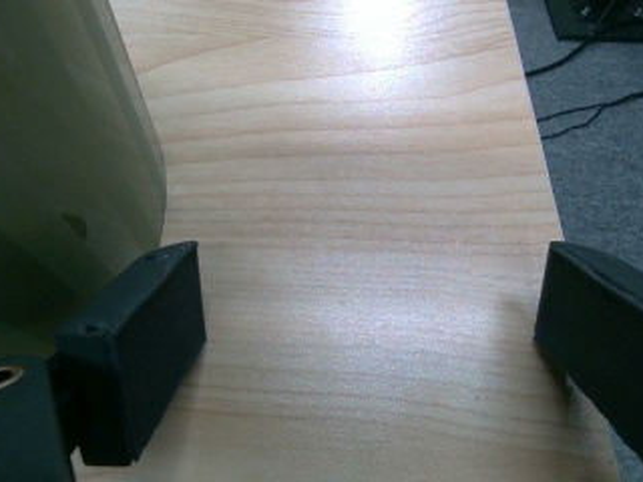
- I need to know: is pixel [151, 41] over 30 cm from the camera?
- No
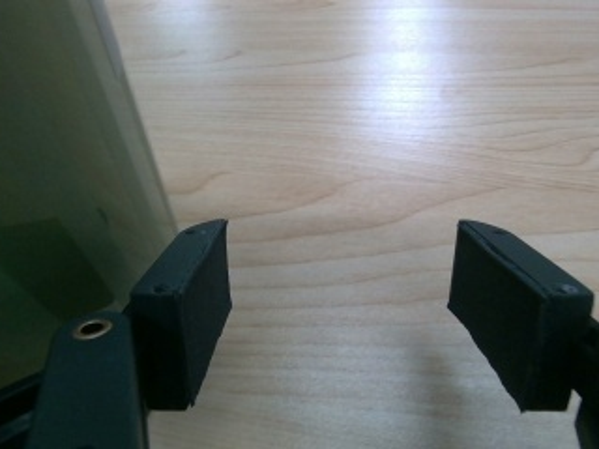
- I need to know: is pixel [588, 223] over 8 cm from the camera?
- Yes
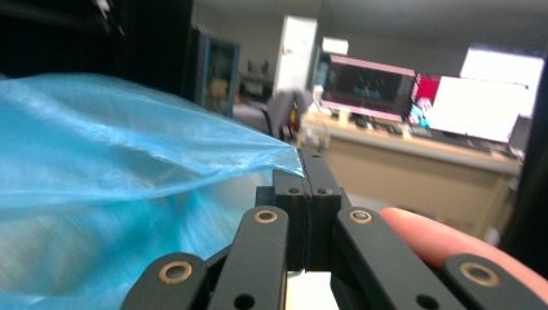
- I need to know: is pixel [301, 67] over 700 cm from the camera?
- No
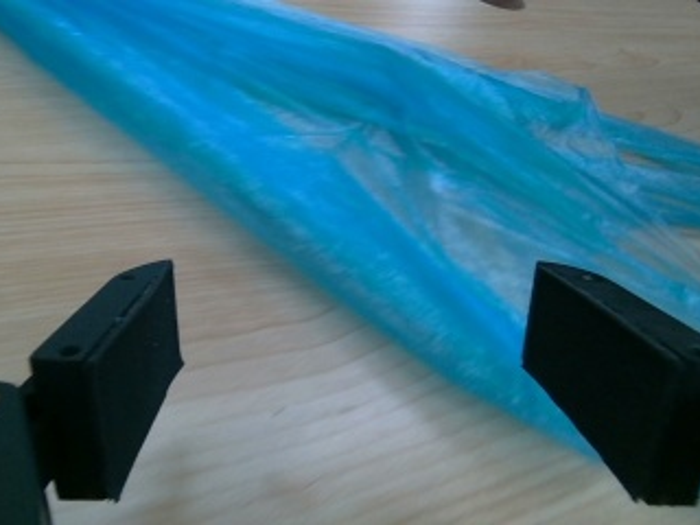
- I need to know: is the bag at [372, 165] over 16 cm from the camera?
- Yes
